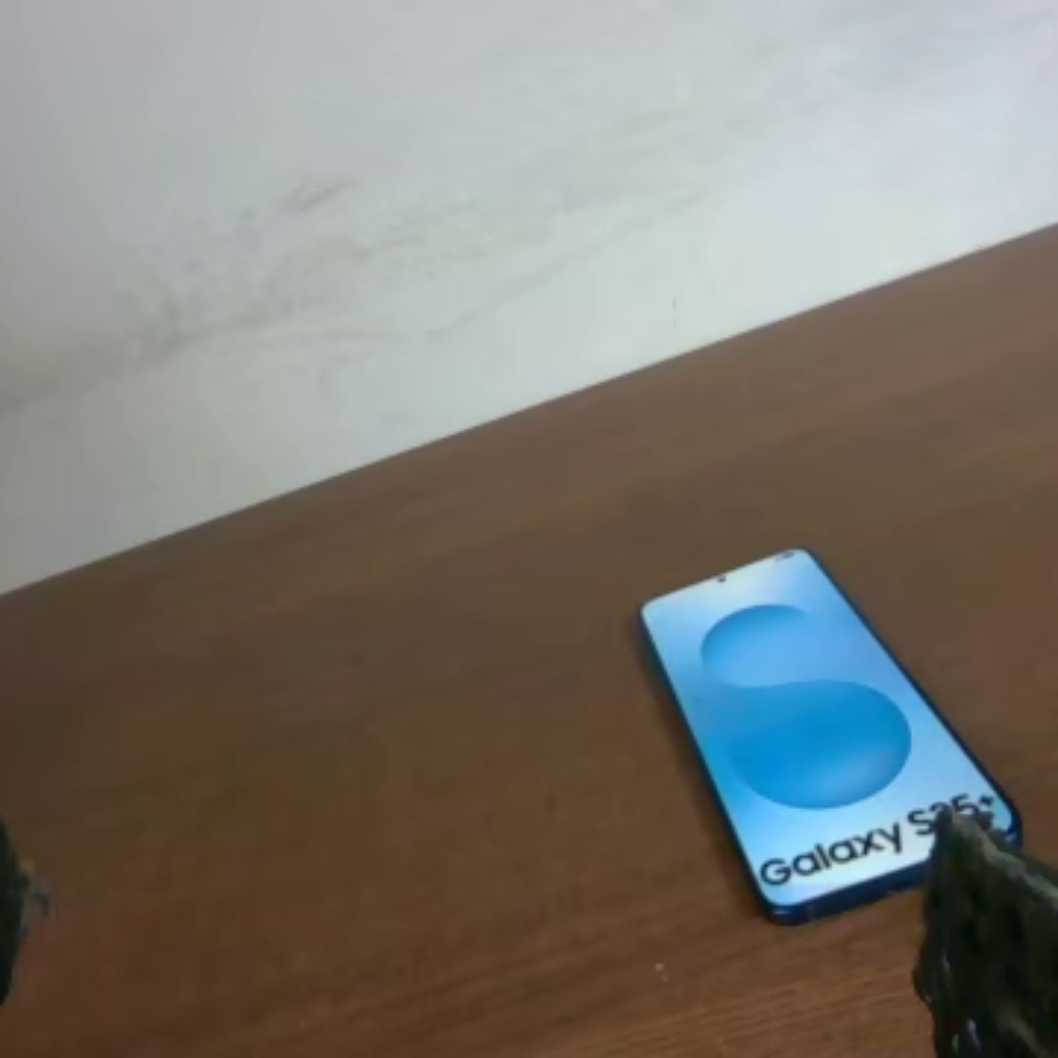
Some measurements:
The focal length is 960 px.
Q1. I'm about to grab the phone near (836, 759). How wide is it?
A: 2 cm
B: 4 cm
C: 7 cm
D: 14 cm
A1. C

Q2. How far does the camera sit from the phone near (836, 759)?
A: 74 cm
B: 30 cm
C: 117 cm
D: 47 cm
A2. B

